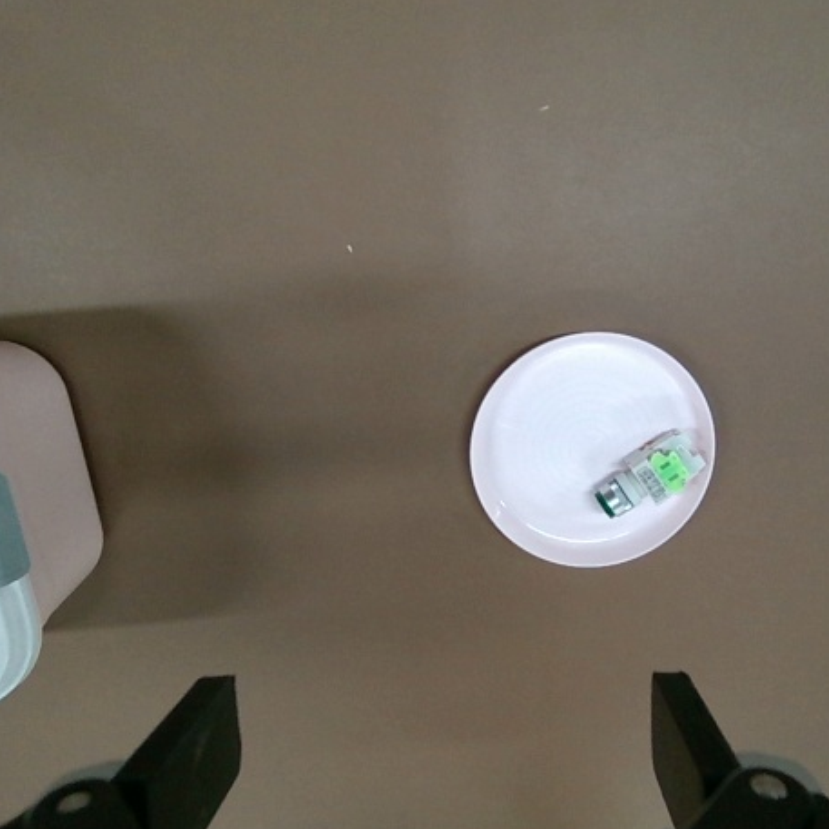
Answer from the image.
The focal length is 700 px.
### Quick one: fingertip distance to the plate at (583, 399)? Give it in mm.
387

